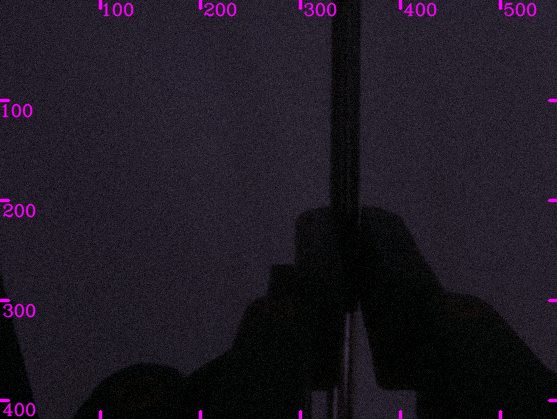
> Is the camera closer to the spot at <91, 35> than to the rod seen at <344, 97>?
No.
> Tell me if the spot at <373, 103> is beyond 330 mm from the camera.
No.
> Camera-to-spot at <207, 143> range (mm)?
193 mm.
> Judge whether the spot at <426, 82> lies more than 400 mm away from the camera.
No.
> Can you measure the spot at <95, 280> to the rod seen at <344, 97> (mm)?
144 mm.
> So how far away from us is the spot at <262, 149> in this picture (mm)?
192 mm.
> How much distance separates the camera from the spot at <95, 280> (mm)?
185 mm.
